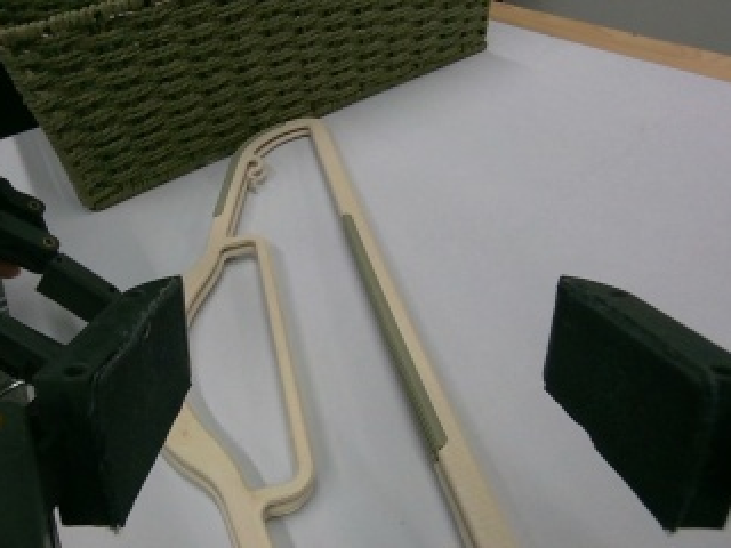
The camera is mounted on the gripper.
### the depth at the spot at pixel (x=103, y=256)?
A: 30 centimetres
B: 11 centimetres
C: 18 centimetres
A

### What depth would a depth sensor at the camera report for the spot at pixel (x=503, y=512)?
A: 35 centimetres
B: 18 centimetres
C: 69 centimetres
B

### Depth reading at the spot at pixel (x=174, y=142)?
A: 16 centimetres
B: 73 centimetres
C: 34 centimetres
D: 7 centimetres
C

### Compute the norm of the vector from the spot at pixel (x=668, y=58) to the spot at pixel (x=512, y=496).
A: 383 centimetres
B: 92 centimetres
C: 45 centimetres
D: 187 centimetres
C

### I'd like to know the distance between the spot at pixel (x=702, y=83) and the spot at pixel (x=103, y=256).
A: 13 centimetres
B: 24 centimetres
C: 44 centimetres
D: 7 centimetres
C

